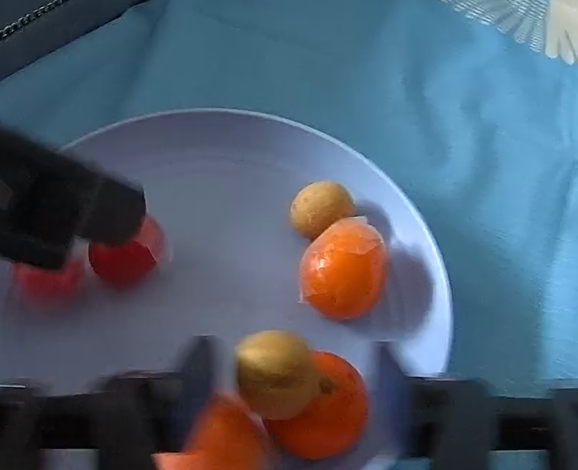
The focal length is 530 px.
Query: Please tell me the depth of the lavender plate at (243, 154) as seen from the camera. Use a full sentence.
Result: The scene depth at the lavender plate at (243, 154) is 259mm.
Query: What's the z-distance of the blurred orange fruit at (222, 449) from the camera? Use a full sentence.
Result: The depth of the blurred orange fruit at (222, 449) is 157mm.
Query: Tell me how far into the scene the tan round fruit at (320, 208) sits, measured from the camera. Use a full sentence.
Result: Seen from the camera, the tan round fruit at (320, 208) lies at a depth of 233mm.
